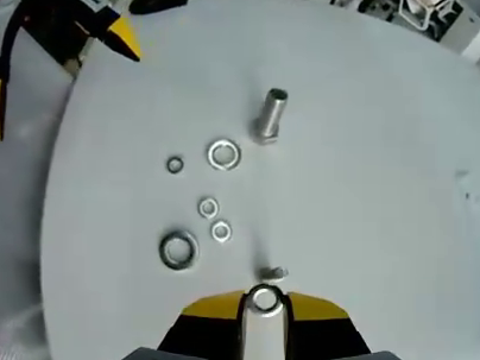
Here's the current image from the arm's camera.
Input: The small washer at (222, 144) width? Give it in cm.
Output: 3.4 cm
